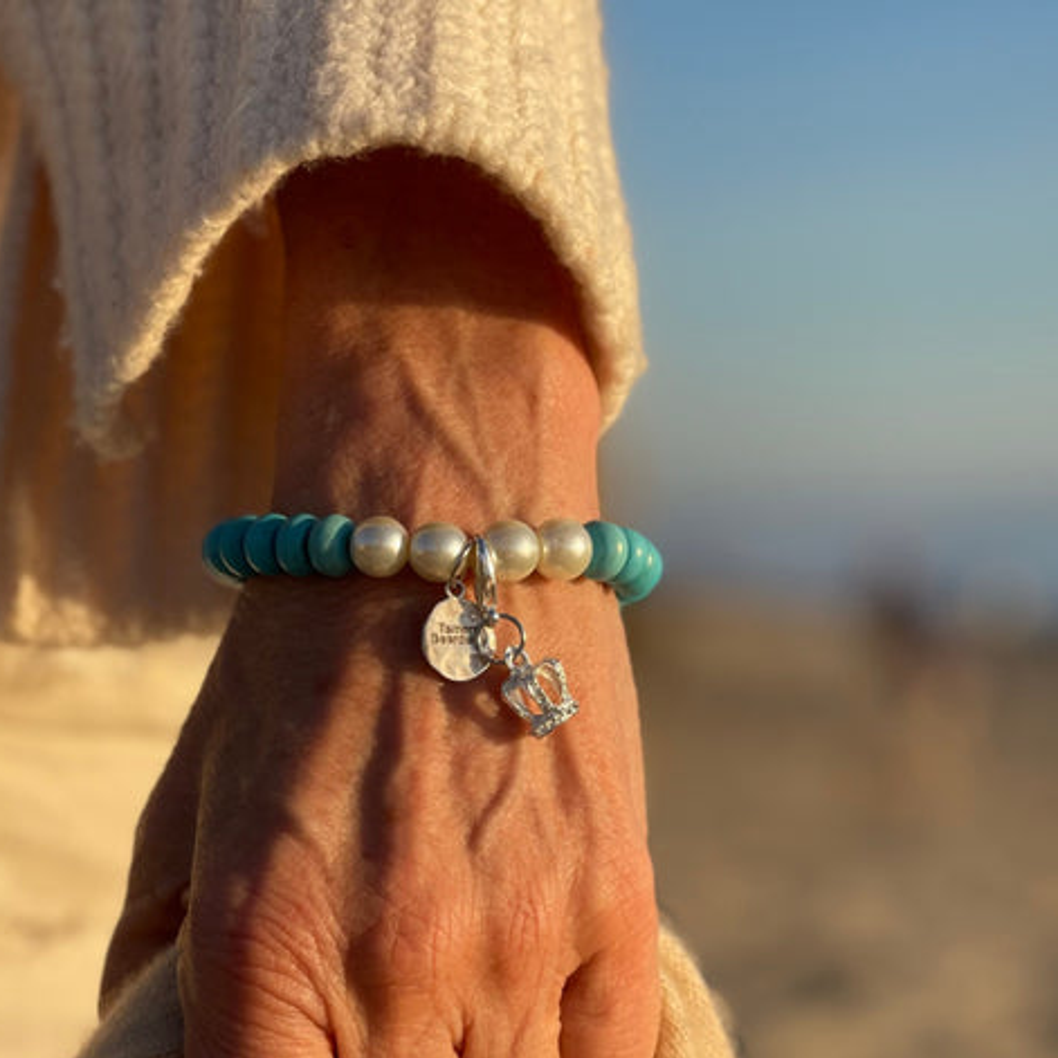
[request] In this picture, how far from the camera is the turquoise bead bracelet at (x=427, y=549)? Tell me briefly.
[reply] Maybe 381 mm.
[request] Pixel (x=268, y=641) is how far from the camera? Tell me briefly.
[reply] Roughly 396 mm from the viewpoint.
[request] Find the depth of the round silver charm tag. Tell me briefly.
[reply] Roughly 381 mm from the viewpoint.
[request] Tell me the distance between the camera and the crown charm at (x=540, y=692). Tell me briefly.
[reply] 381 mm from the camera.
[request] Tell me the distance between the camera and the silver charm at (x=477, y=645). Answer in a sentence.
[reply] It's roughly 381 mm from the lens.
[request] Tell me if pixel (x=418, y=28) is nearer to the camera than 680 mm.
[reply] yes
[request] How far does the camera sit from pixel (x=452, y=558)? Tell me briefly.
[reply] Close to 381 mm.
